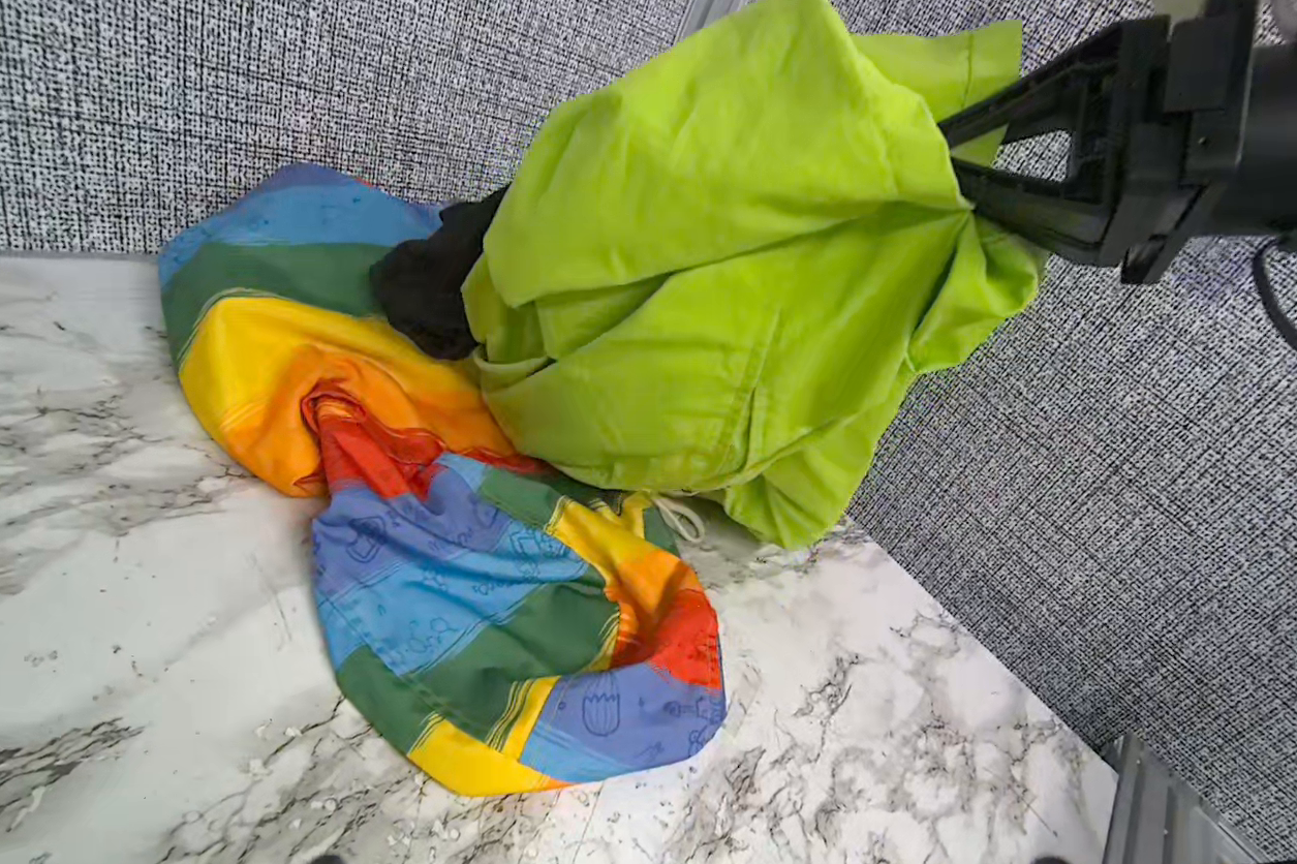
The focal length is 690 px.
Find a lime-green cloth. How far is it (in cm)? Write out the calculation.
Location: (737, 260)
Endpoints: (522, 164), (1007, 318)
Span in the image = √((1007 − 522)² + (318 − 164)²) = 509 px
Physical span ≈ 22.6 cm
Distance = focal length × physical span ÷ span in the image = 690 × 22.6 ÷ 509 = 30.6 cm
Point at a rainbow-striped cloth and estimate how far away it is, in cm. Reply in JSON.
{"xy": [517, 614], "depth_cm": 39.9}
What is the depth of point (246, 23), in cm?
47.2
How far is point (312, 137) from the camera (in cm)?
54.5
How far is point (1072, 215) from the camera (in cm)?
24.9
